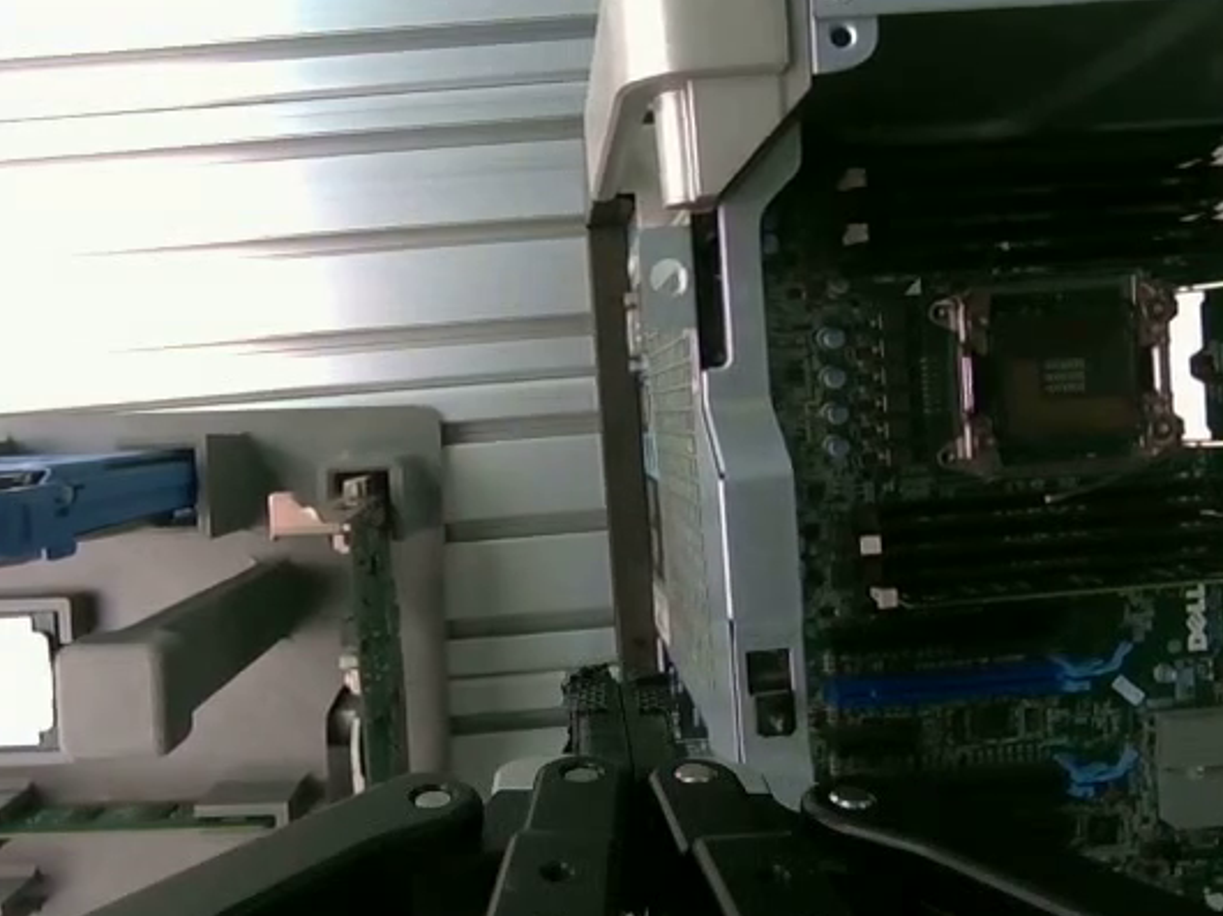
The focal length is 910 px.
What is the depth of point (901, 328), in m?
0.349
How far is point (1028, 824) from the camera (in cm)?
35.5
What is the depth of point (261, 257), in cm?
36.7
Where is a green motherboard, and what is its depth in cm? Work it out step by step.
Pixel: (1039, 344)
Edges: (1036, 141), (1036, 811)
Size in the image = 811 - 141 = 670 px
Physical size ≈ 26.1 cm
Distance from the camera = focal length * physical size / size in the image = 910 * 26.1 / 670 = 35.4 cm
